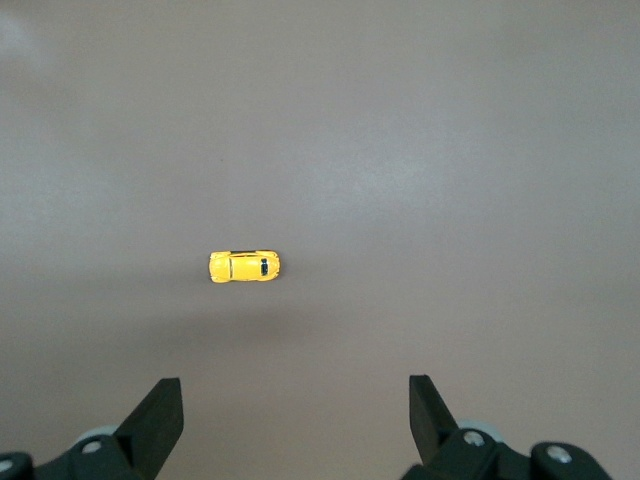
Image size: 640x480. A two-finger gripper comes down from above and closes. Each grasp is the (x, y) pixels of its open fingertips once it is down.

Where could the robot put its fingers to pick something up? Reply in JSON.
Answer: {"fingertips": [[245, 245], [247, 285]]}

